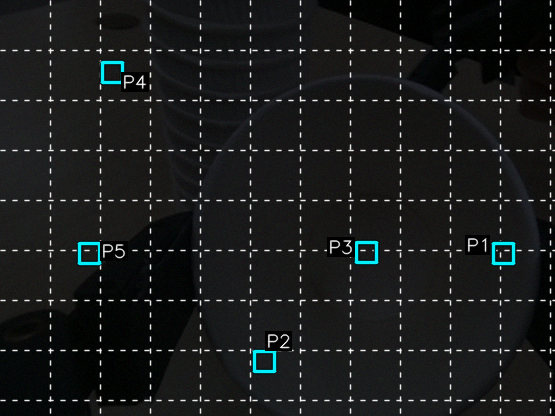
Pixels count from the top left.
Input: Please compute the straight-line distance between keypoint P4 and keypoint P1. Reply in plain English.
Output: Measured point to point, keypoint P4 and keypoint P1 are 39.8 centimeters apart.
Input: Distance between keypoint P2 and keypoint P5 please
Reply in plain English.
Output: Going straight from keypoint P2 to keypoint P5 covers 18.5 centimeters.
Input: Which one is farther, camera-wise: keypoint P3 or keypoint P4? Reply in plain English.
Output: Of keypoint P3 and keypoint P4, the one farther from the camera is keypoint P4.
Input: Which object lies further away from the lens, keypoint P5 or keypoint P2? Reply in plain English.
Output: Ranking keypoint P5 and keypoint P2 by depth, the farther comes out as keypoint P5.
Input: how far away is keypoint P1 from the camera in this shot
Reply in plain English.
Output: Along the camera's viewing axis, keypoint P1 is 8.0 centimeters out.
